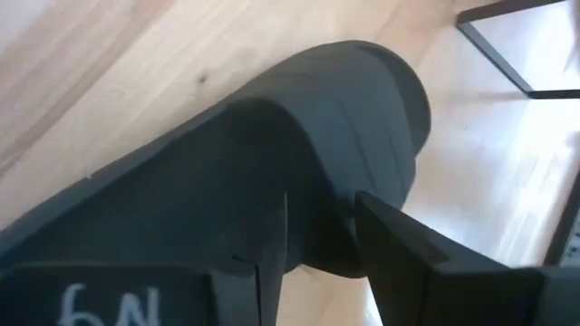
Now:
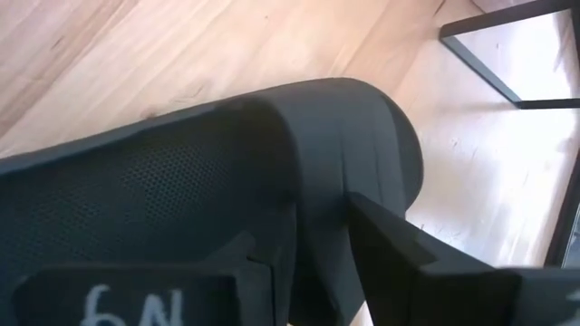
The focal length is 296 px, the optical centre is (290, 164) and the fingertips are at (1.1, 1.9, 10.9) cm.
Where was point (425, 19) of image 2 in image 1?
[443, 6]
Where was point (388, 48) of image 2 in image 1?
[407, 32]
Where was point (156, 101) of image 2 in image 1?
[208, 65]
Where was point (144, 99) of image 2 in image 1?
[199, 63]
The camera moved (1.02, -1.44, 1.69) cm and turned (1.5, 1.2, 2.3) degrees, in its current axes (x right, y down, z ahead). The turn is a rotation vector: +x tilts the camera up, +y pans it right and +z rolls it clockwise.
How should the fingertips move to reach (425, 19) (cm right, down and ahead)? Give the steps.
In image 1: (443, 6)
Lens distortion: small
Corrected for the turn = (443, 6) rotated by (-1.5, -1.2, -2.3) degrees = (427, 12)
Parallax in y = 12 - 19 = -7 px, too small to triangulate
Depth ≈ 20.6 cm
Right of the camera ≈ 9.5 cm
Down from the camera ≈ -10.2 cm
Offset = (right, down, depth) - fingertips = (9.5, -10.2, 20.6) - (1.1, 1.9, 10.9) = (8.4, -12.1, 9.7) cm
Between the fingers? no
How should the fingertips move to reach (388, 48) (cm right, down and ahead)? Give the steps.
In image 1: (407, 32)
Lens distortion: small, but there's too little parallax to triangulate reliably
Depth ≈ 18.7 cm
Right of the camera = (x - centre x) * depth / focal length = (388 - 290) * 18.7 / 296 = 6.2 cm
Down from the camera = (y - centre y) * depth / focal length = (48 - 164) * 18.7 / 296 = -7.3 cm
Offset = (right, down, depth) - fingertips = (6.2, -7.3, 18.7) - (1.1, 1.9, 10.9) = (5.1, -9.2, 7.8) cm
Between the fingers? no
